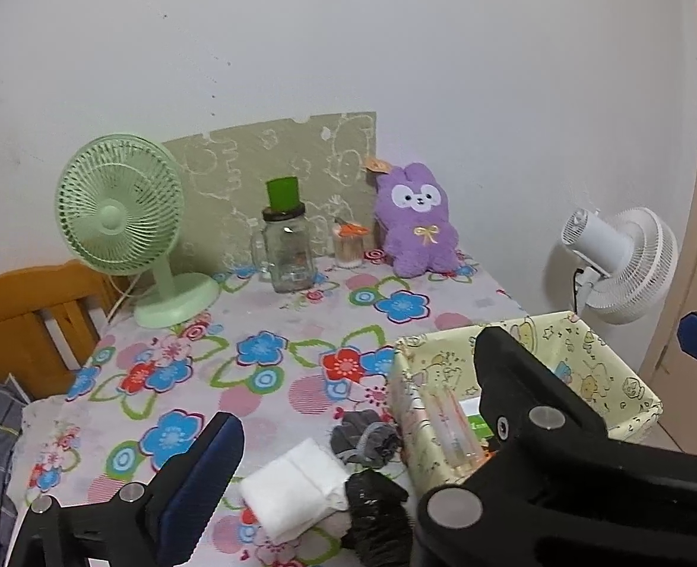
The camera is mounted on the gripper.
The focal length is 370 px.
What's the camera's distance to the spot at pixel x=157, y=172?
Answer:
17.1 inches
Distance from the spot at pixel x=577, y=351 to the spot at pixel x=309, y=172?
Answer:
21.9 inches
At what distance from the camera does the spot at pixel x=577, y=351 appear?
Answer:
12.1 inches
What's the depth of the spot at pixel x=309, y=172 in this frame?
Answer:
26.7 inches
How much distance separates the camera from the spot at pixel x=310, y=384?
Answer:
16.3 inches
